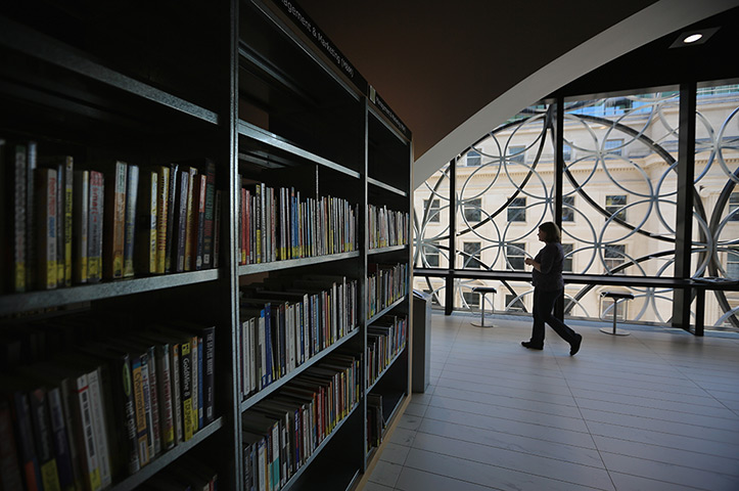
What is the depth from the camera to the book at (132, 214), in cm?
81.0
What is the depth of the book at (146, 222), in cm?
84.3
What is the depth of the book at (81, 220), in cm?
71.0
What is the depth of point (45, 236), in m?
0.65
